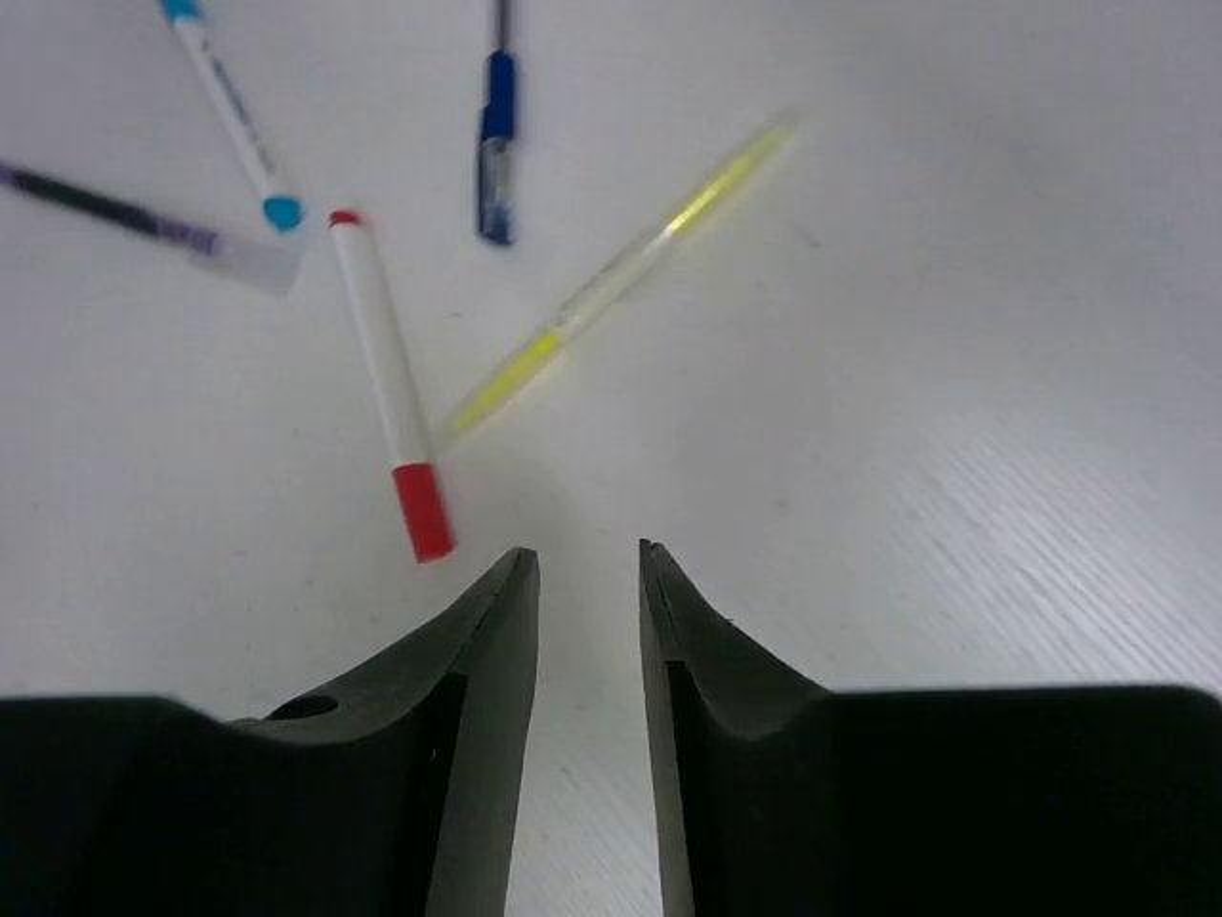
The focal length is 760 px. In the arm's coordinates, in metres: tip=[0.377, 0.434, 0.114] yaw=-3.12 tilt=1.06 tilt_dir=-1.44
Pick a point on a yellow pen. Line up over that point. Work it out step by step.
Yellow pen: pixel (642, 256)
Going straight down, the gripper lands at: (649, 574)
Gap right in the image ≈ 0.000 m
Gap up in the image ≈ 0.099 m
Image right, in the arm's axes = (cos(yaw), sin(yaw)) = (cos(-3.12), sin(-3.12)) = (-1.000, -0.022)
Image up, in the arm's axes = (-sin(yaw), cos(yaw)) = (0.022, -1.000)
Move = gap right × image right + gap up × image up = 0.000 × (-1.000, -0.022) + 0.099 × (0.022, -1.000) = (0.002, -0.099) m
Target = tip + move = (0.377, 0.434) + (0.002, -0.099) = (0.379, 0.335) m
Length of the move = √(0.002² + (-0.099)²) = 0.099 m
Lined up already (within 0.02 m)? 0.099 ≥ 0.02, so no
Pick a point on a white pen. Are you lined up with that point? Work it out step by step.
White pen: pixel (281, 209)
Going straight down, the gripper lands at: (649, 574)
Gap right in the image ≈ -0.128 m
Gap up in the image ≈ 0.130 m
Image right, in the arm's axes = (cos(yaw), sin(yaw)) = (cos(-3.12), sin(-3.12)) = (-1.000, -0.022)
Image up, in the arm's axes = (-sin(yaw), cos(yaw)) = (0.022, -1.000)
Move = gap right × image right + gap up × image up = -0.128 × (-1.000, -0.022) + 0.130 × (0.022, -1.000) = (0.131, -0.127) m
Target = tip + move = (0.377, 0.434) + (0.131, -0.127) = (0.508, 0.307) m
Length of the move = √(0.131² + (-0.127)²) = 0.182 m
Lined up (within 0.02 m)? 0.182 ≥ 0.02, so no
